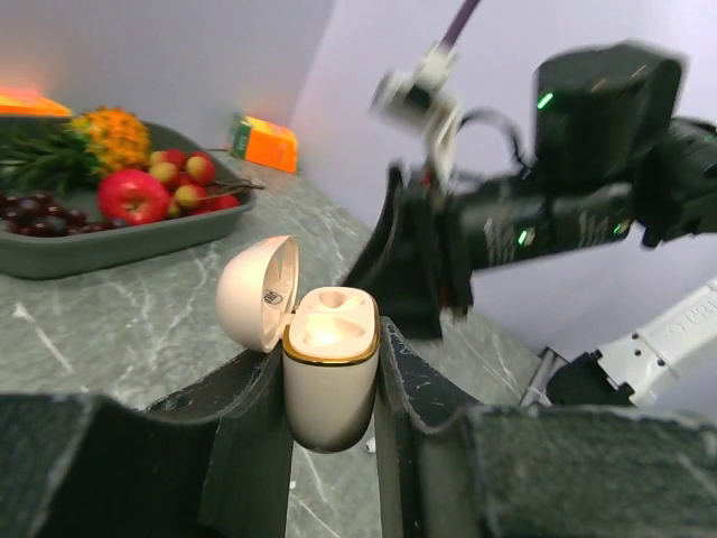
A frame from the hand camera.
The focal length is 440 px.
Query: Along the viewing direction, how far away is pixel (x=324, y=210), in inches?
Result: 34 in
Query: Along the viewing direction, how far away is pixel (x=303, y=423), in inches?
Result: 4 in
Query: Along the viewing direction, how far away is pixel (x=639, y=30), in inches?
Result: 24 in
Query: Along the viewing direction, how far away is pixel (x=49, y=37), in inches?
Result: 23 in
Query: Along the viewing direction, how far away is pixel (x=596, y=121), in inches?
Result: 9 in
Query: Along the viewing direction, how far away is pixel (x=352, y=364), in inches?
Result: 4 in
